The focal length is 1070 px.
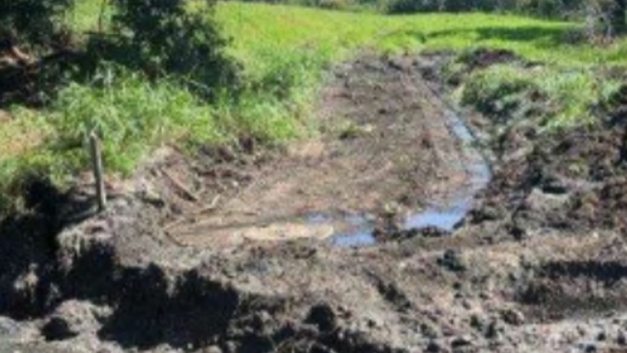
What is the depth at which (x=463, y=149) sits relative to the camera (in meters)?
19.3

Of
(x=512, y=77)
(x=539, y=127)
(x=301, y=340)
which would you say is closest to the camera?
(x=301, y=340)

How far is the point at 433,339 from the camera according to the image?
917 cm

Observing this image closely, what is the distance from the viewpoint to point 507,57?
1182 inches

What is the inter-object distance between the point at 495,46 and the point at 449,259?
24.7 m

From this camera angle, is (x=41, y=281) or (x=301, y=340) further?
(x=41, y=281)

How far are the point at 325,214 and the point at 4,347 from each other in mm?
5282

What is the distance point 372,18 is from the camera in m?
54.0

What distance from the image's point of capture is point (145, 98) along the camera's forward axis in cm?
1593

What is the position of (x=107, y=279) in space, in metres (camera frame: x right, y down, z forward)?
(-2.22, 1.12, 11.50)

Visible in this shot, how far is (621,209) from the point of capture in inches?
472

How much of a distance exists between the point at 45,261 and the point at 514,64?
18090 millimetres

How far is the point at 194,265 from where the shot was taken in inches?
438

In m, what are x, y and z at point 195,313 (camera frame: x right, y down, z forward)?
(-1.17, 1.35, 10.54)

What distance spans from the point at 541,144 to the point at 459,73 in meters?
12.8

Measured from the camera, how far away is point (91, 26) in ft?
74.6

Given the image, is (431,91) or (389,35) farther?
(389,35)

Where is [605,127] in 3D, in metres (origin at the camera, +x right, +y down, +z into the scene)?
(4.45, -0.75, 16.54)

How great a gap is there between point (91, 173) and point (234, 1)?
3485 cm

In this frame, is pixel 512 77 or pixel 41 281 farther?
pixel 512 77

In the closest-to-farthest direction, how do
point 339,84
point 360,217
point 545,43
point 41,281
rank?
1. point 41,281
2. point 360,217
3. point 339,84
4. point 545,43

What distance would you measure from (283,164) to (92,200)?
17.4ft

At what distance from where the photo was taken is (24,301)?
11825mm
